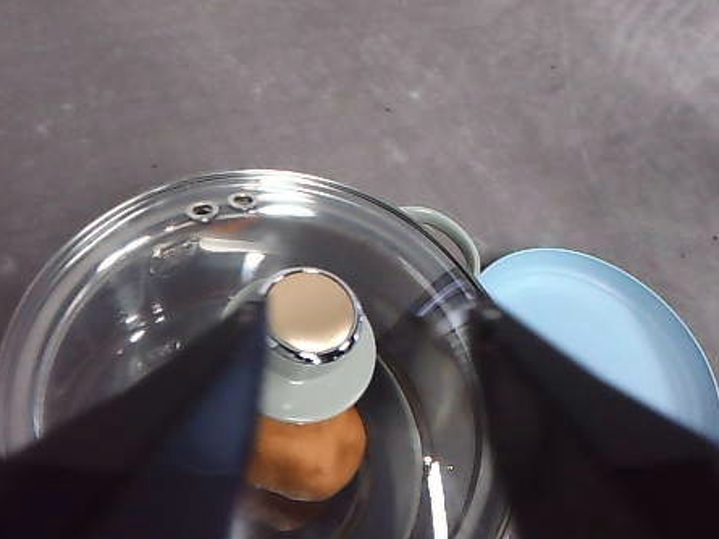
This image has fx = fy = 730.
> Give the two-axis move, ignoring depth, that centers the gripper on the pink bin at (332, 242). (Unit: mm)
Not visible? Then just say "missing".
missing
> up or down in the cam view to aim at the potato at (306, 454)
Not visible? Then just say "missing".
down
